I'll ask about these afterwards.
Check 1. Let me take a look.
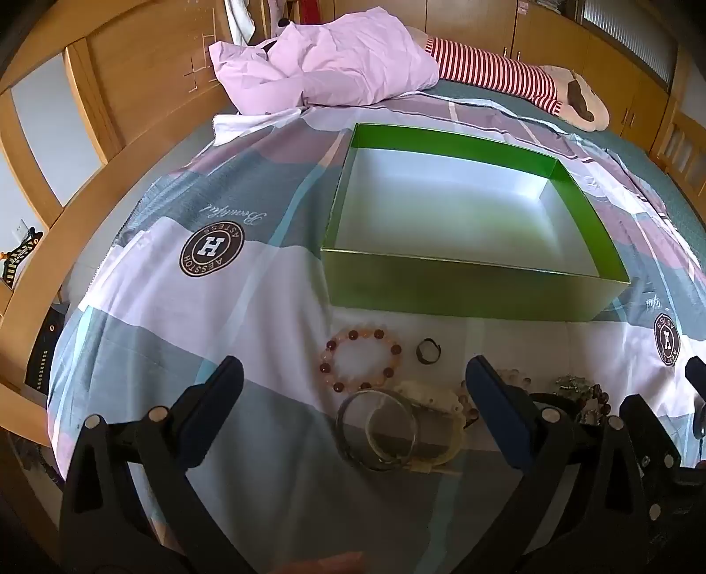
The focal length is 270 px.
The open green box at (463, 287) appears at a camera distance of 18.2 centimetres.
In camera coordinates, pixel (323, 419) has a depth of 17.3 centimetres.
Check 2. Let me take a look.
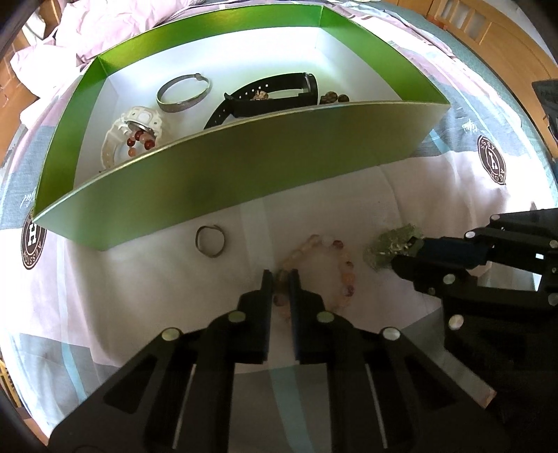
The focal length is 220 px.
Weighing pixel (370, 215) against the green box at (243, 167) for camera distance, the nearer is the green box at (243, 167).
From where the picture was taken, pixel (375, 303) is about 12.3 centimetres away.
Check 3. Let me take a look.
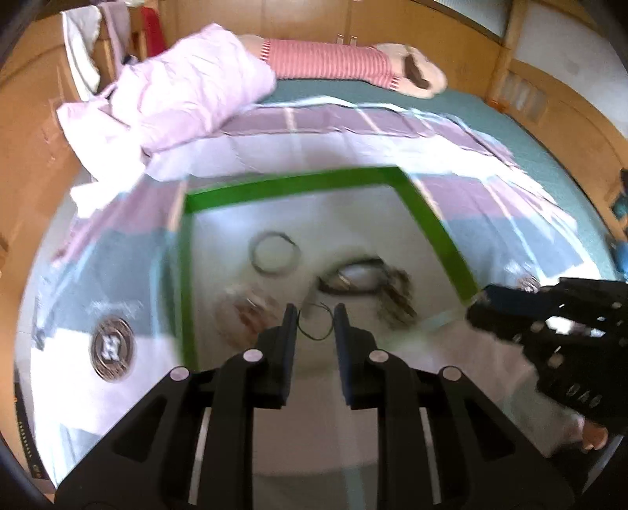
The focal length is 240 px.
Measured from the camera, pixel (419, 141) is 50.0 centimetres away.
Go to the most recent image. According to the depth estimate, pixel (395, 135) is 50.7 centimetres from the camera.
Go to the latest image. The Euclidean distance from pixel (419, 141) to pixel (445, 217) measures 26.0 centimetres.
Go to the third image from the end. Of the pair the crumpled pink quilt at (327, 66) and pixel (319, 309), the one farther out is the crumpled pink quilt at (327, 66).
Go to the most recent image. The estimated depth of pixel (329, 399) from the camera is 19.8 centimetres.
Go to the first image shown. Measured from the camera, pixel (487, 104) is 51.5 centimetres away.
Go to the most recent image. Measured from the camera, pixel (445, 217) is 35.0 centimetres away.
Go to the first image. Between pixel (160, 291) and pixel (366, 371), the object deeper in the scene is pixel (160, 291).
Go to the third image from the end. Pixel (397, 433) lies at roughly 16.6 centimetres from the camera.
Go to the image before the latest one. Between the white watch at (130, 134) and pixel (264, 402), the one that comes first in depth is pixel (264, 402).
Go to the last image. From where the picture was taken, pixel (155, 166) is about 35.9 centimetres away.
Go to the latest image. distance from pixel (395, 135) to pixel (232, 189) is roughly 43.0 centimetres
